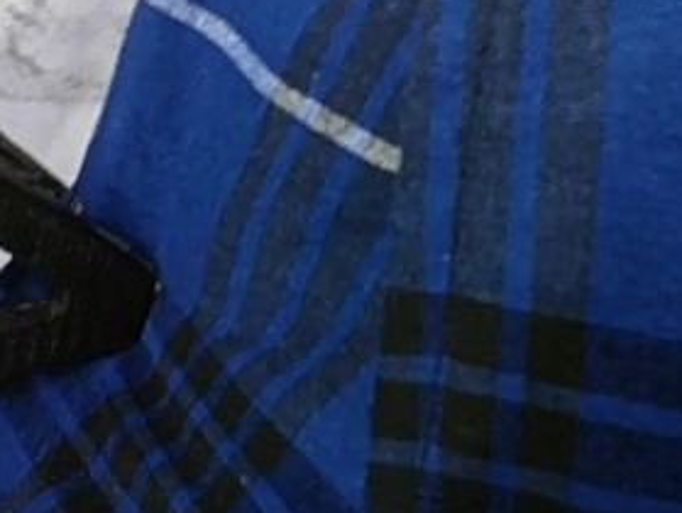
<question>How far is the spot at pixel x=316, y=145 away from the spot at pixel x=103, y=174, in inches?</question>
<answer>About 2.0 in.</answer>
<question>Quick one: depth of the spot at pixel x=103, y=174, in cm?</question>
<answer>About 14.2 cm.</answer>
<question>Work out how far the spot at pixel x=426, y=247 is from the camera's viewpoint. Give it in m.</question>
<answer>About 0.083 m.</answer>
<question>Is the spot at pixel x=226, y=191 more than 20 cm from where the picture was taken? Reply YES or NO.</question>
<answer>NO.</answer>
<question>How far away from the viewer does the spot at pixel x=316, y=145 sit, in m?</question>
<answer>About 0.107 m.</answer>
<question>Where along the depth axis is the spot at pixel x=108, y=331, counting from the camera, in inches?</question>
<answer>About 5.4 in.</answer>
